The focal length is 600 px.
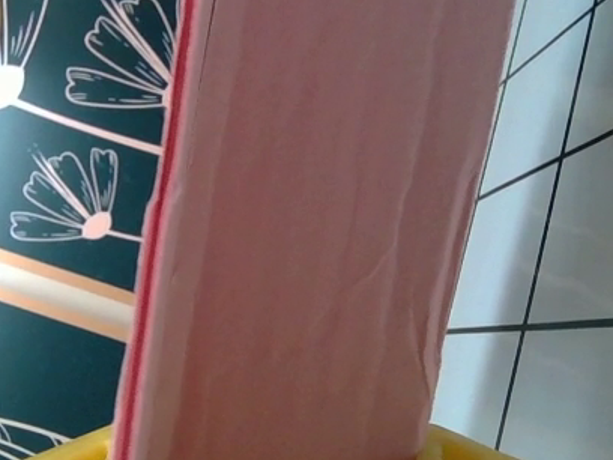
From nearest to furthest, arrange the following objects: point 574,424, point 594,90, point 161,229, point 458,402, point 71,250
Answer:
1. point 161,229
2. point 574,424
3. point 594,90
4. point 458,402
5. point 71,250

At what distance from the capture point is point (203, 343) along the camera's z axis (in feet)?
0.22

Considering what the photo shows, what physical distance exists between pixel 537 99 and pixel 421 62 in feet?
1.20

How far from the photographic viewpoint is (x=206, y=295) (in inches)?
2.60

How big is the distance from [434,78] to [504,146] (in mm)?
381

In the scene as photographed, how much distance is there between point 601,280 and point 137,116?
0.42 meters

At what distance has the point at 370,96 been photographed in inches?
2.75

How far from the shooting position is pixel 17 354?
1.606ft

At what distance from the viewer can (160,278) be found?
0.06 metres

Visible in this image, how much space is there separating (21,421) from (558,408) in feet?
1.37

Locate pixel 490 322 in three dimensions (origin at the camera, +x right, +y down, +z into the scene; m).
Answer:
(0.108, 0.055, 0.361)

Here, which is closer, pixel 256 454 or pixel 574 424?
pixel 256 454

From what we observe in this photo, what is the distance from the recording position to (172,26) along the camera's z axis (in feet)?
1.86

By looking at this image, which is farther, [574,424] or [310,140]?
[574,424]

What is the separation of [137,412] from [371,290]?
1.17 inches

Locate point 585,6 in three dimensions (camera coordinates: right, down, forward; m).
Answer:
(0.172, -0.138, 0.386)

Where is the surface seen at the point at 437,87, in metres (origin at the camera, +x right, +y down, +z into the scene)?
(0.015, -0.017, 0.072)

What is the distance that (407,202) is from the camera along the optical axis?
2.81 inches

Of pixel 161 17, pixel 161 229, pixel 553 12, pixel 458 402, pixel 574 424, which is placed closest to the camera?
pixel 161 229

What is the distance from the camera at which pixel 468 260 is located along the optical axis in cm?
42.2

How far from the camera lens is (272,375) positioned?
0.07m

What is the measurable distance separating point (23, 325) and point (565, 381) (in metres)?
0.42

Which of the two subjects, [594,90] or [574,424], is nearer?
[574,424]
